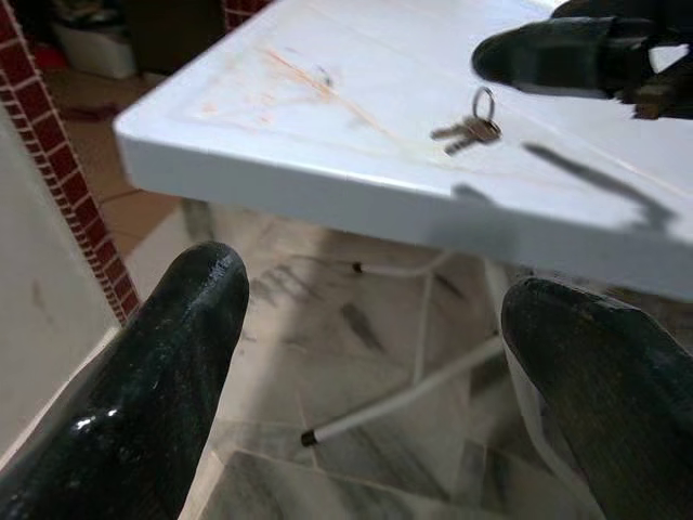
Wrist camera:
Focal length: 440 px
Input: Give the pixel coordinates of the keys.
Output: [468, 129]
